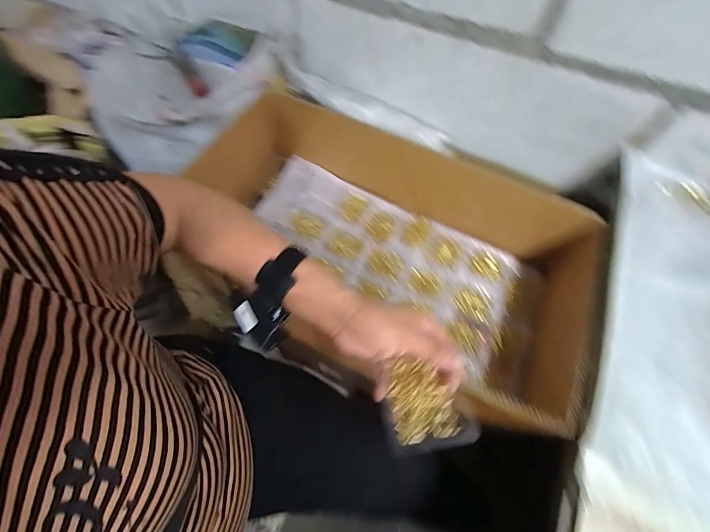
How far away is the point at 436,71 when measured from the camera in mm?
567

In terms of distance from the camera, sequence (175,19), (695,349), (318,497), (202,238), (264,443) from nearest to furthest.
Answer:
(202,238)
(695,349)
(318,497)
(264,443)
(175,19)

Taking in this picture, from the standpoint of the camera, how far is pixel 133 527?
0.758 feet

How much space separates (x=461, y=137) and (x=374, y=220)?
0.752 feet

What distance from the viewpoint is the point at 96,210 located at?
0.792ft

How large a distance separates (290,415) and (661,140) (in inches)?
29.16

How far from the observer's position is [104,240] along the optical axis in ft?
0.797

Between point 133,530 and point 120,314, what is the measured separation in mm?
149

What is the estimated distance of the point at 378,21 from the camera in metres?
0.549

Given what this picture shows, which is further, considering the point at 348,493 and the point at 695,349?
the point at 348,493

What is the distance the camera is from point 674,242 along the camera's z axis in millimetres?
448

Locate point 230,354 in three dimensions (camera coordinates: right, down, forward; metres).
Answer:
(-0.241, 0.171, 0.647)

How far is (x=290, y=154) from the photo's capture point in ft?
2.214

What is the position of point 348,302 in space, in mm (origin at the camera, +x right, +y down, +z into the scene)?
(-6, 33, 304)

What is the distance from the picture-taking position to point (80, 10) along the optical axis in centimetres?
87.4

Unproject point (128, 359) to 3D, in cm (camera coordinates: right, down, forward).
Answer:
(-16.2, 6.6, 23.8)

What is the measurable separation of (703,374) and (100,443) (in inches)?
22.65

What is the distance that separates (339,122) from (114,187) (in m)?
0.398

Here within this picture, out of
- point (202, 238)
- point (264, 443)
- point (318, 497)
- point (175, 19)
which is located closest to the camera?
point (202, 238)

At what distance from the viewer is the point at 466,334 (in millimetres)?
546

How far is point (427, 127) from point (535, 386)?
0.491 m

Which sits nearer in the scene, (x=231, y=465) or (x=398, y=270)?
(x=231, y=465)
